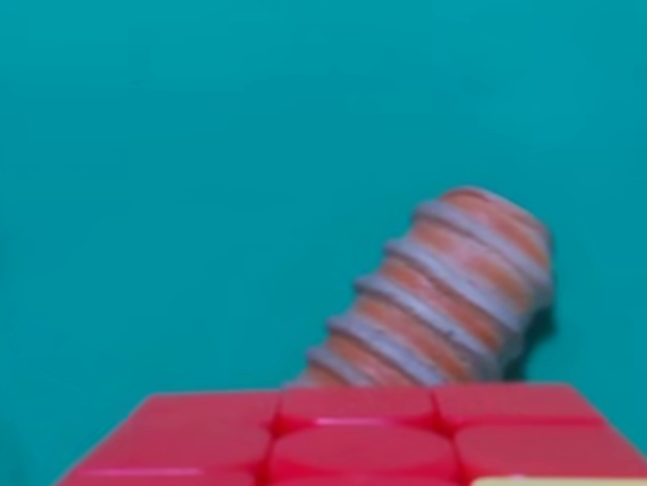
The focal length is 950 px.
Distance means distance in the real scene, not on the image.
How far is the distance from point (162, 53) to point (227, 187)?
8.6cm

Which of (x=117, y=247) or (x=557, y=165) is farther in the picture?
(x=117, y=247)

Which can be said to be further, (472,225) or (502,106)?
(502,106)

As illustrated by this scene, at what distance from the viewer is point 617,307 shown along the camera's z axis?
35.0cm

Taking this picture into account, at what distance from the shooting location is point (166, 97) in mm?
461

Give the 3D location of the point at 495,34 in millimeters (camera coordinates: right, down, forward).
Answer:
(72, -87, 408)

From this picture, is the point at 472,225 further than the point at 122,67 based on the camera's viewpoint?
No

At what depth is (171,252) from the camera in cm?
42.8

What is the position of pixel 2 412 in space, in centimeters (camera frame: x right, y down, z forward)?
(-14.3, 7.6, 42.6)

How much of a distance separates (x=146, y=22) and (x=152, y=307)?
151 millimetres

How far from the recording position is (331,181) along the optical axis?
41.4 cm

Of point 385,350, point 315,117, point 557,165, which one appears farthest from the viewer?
point 315,117

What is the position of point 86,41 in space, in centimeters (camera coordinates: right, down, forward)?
(-11.9, -10.1, 49.0)

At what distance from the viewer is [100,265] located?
43.7 centimetres

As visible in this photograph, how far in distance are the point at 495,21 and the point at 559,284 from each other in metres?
0.12

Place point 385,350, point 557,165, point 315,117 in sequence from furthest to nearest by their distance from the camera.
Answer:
point 315,117 → point 557,165 → point 385,350

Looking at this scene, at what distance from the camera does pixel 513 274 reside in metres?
0.34

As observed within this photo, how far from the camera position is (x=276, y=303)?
0.40 metres

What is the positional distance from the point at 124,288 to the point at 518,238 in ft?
0.59

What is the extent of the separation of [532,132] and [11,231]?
0.811 ft

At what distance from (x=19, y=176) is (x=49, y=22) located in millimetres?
87

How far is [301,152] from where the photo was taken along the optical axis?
0.42 meters

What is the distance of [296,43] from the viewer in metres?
0.45
